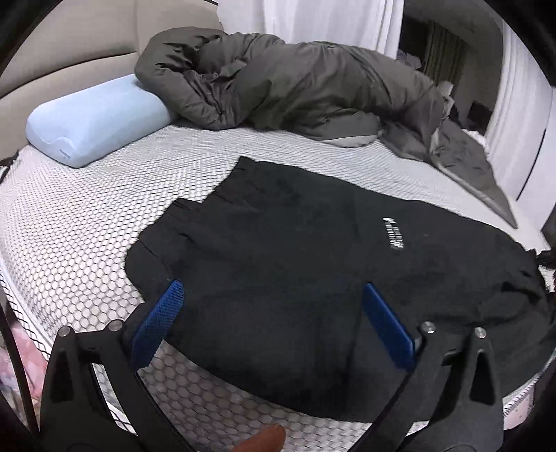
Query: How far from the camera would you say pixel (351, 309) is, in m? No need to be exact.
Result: ~0.17m
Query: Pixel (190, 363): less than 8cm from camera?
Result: no
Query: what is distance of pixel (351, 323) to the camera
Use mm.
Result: ~158mm
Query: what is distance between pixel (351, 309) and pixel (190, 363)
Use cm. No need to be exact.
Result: ~14cm
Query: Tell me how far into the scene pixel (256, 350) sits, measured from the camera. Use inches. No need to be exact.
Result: ~5in
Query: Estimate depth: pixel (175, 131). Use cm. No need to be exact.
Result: ~48cm
